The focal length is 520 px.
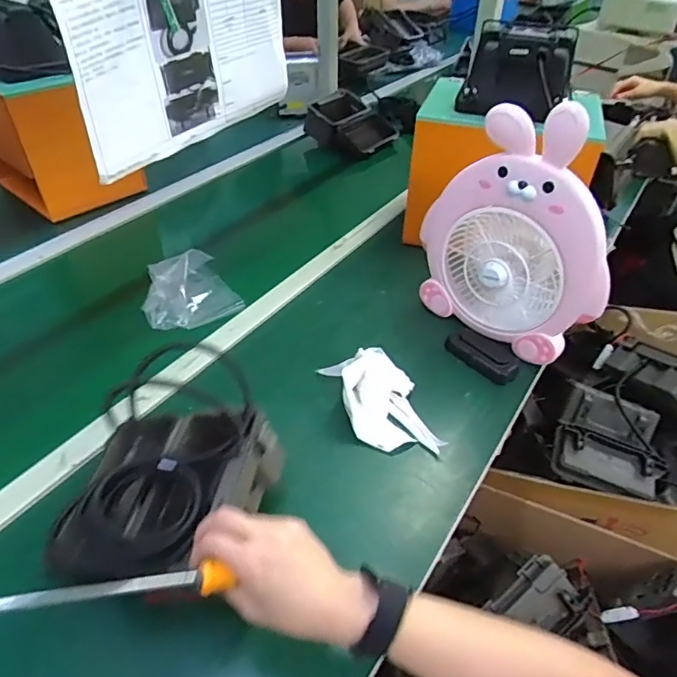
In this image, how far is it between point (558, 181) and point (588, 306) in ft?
0.537

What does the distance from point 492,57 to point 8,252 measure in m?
1.074

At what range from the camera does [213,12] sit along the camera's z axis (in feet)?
1.887

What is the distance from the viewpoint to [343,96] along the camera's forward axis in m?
1.377

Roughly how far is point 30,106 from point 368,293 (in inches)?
26.22

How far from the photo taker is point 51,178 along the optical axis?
97.4cm

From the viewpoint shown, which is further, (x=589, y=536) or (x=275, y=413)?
(x=589, y=536)

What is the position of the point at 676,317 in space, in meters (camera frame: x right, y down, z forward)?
(0.722, -0.046, 1.113)

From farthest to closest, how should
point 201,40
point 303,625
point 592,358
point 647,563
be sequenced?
point 592,358
point 647,563
point 201,40
point 303,625

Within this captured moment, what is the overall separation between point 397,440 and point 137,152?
456mm

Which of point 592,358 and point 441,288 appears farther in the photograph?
point 592,358

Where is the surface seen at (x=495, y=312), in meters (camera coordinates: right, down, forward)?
(0.237, -0.039, 0.788)

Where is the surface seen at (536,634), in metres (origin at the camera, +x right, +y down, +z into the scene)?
(0.154, 0.230, 0.405)

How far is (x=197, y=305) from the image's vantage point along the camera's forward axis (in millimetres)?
840

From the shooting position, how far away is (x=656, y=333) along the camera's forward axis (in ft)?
3.728

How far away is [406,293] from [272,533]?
0.538 meters

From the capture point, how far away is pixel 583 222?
0.614 meters

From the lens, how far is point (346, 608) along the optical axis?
40.0 centimetres

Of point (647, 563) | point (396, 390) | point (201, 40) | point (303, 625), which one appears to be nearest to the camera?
point (303, 625)

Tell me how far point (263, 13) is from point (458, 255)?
0.411 m

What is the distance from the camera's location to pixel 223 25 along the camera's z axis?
0.590 metres

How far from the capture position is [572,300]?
2.238ft
